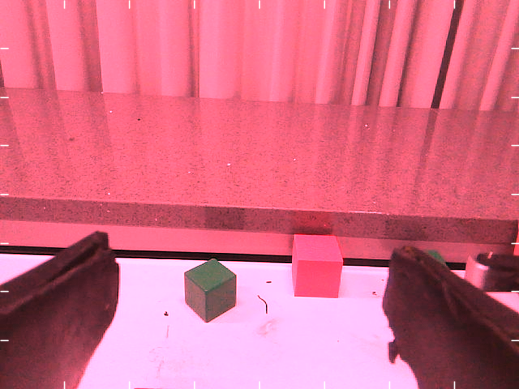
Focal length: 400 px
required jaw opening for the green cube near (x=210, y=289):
7.6 centimeters
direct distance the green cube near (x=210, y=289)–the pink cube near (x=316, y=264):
13.9 centimeters
